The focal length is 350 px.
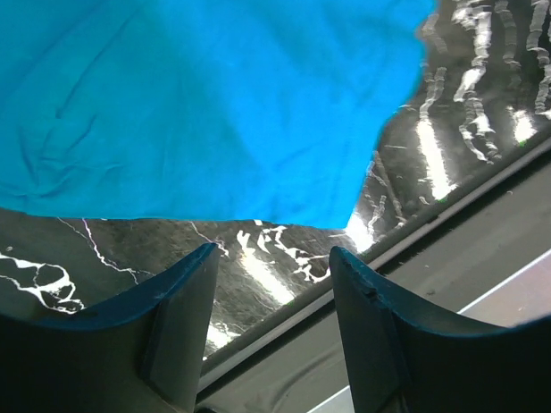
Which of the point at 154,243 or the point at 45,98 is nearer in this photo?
the point at 45,98

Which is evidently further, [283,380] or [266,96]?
[283,380]

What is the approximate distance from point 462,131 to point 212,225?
18.2cm

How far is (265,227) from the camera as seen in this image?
229 mm

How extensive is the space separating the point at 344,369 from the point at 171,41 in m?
0.33

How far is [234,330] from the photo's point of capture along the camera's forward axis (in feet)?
0.90

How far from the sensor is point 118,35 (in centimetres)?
14.8

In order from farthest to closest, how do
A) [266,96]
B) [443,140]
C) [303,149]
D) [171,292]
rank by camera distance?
1. [443,140]
2. [303,149]
3. [266,96]
4. [171,292]

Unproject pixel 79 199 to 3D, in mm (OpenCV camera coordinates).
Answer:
(-101, -3, 178)

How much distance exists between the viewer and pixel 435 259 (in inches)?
12.01

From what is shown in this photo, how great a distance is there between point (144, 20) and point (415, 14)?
0.14m

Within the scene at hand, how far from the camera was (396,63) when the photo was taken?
192 millimetres

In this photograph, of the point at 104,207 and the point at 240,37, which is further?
the point at 104,207

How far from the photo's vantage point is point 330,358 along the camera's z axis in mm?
334

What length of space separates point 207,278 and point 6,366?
8.9cm

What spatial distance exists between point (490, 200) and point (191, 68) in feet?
0.85

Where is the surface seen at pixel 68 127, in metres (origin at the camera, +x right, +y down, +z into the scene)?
(-0.096, -0.036, 0.160)

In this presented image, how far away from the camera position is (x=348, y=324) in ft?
0.37

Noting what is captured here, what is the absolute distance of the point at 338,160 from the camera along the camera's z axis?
8.50 inches

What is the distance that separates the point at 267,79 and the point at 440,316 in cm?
14.0

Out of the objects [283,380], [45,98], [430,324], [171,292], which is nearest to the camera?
[430,324]

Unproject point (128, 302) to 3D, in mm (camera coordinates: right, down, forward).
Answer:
(-35, 23, 83)

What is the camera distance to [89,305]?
0.712 ft
